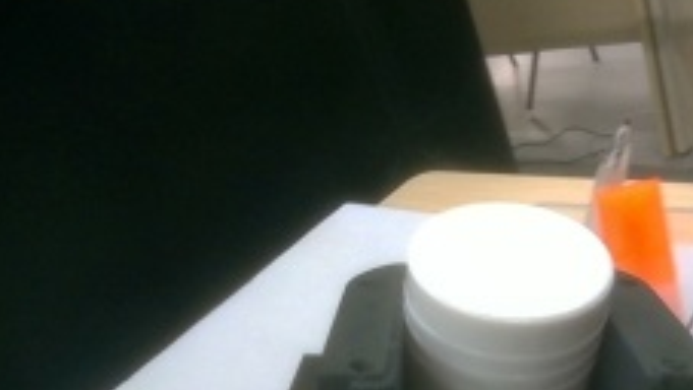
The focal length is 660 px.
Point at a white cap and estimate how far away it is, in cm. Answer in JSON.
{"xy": [508, 263], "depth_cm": 8.5}
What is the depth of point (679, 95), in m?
1.72
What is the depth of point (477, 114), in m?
1.53
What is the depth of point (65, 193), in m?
1.02
